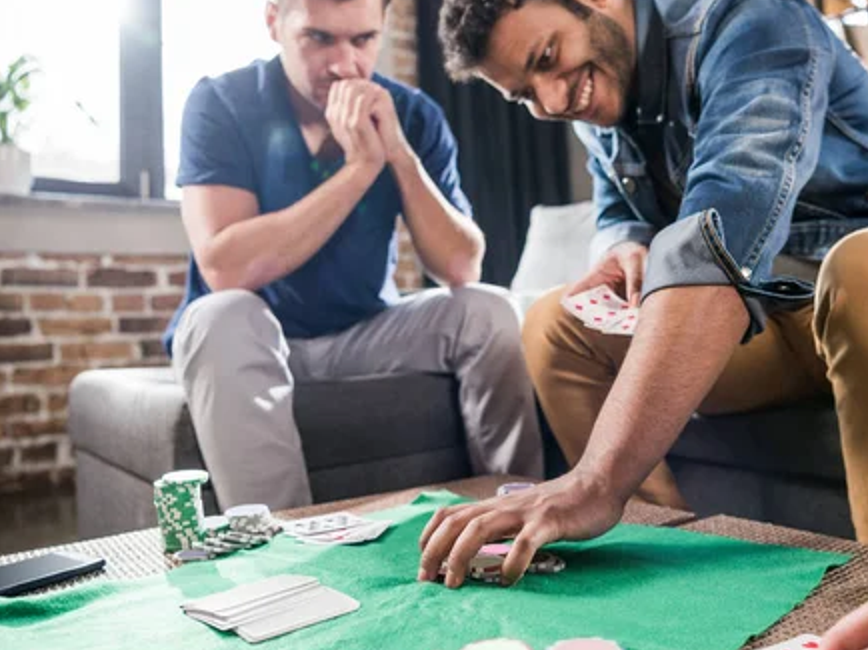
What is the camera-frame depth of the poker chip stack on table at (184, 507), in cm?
103.4
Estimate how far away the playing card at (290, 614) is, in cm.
76.9
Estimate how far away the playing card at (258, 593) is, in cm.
80.7
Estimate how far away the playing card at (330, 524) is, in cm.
107.0
